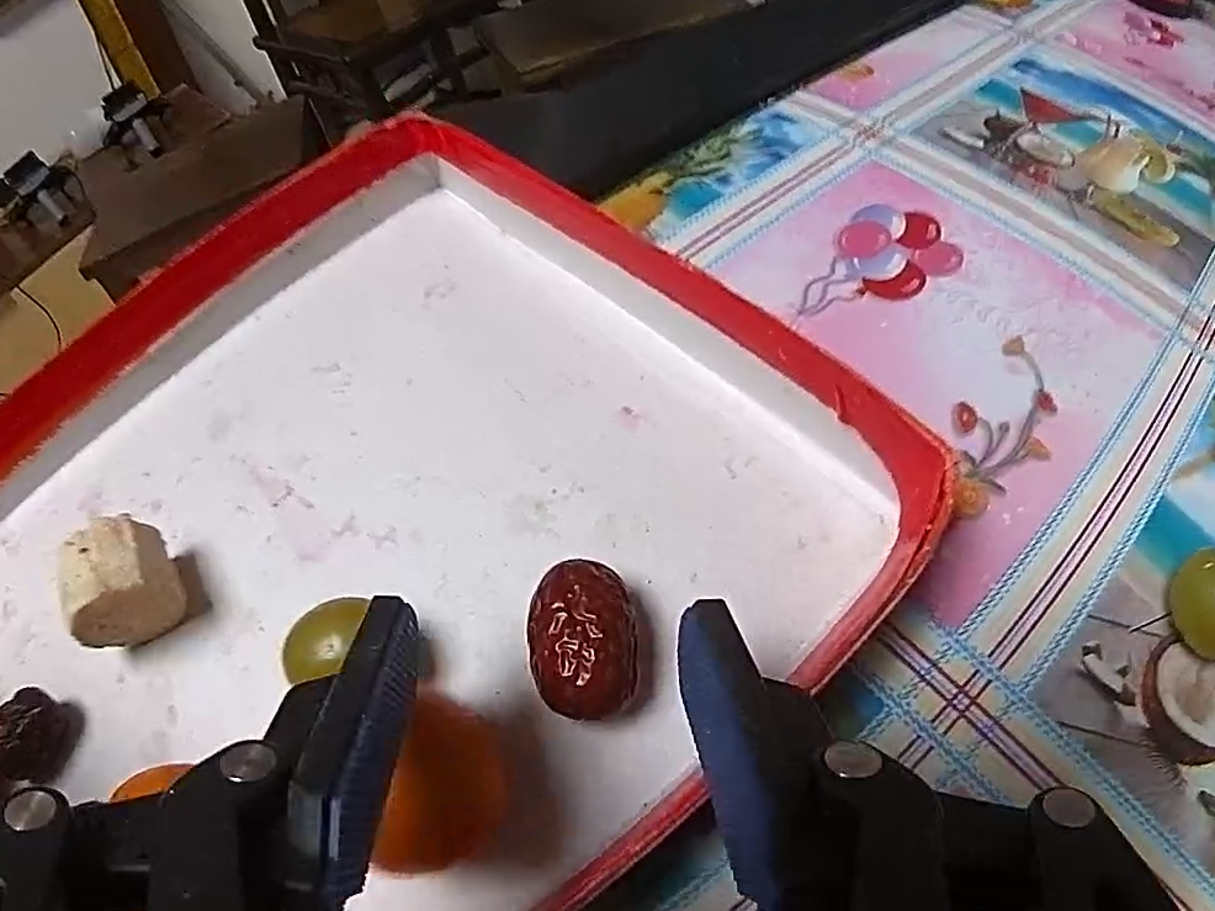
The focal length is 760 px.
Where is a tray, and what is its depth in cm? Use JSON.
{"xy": [818, 377], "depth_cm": 15.9}
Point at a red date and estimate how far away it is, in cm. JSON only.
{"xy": [583, 655], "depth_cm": 13.9}
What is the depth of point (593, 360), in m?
0.200
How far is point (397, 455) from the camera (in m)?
0.192
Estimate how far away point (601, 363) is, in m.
0.199
